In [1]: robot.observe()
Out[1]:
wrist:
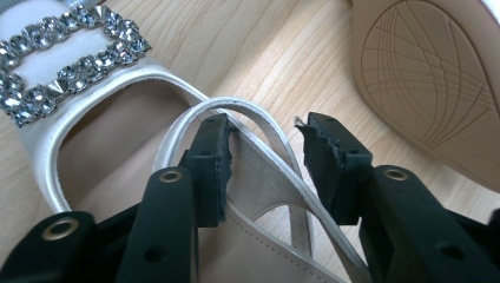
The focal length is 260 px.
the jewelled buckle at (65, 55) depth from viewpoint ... 13.4 cm
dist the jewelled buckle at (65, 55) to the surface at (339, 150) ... 14.4 cm
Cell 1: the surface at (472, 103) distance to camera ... 11.5 cm
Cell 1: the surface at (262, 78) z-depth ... 15.8 cm
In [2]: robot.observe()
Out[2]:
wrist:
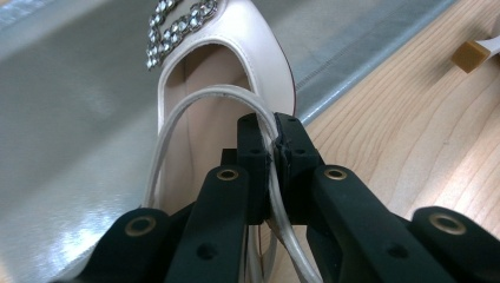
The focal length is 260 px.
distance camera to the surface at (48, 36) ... 22.7 cm
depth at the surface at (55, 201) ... 17.4 cm
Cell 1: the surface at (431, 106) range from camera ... 13.1 cm
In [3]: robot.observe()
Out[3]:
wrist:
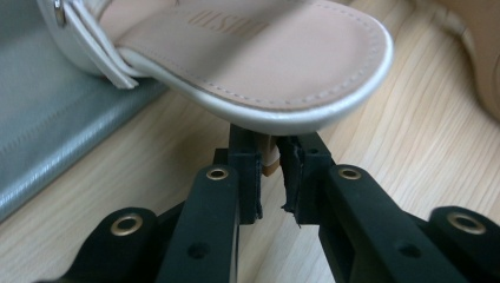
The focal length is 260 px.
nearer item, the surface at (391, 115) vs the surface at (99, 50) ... the surface at (99, 50)
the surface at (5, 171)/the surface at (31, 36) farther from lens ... the surface at (31, 36)
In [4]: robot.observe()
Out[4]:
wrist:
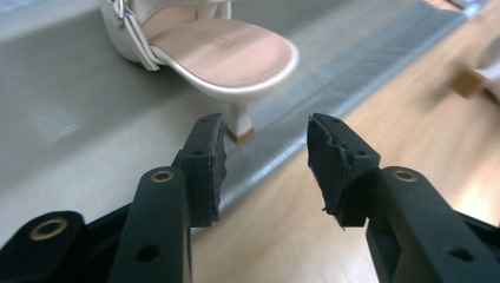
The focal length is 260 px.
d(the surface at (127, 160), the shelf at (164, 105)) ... 4.7 cm
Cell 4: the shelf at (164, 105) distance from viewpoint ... 18.5 cm
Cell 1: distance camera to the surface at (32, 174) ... 12.5 cm
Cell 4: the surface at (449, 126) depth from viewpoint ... 19.0 cm
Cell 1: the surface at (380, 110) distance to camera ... 15.9 cm
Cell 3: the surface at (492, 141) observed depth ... 15.3 cm
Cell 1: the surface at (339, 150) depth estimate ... 8.3 cm
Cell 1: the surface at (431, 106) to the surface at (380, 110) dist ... 3.0 cm
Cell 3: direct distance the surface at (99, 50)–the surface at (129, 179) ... 5.9 cm
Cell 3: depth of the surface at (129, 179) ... 12.3 cm
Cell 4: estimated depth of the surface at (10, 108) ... 17.9 cm
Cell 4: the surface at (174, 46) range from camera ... 13.8 cm
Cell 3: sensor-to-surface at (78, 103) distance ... 13.4 cm
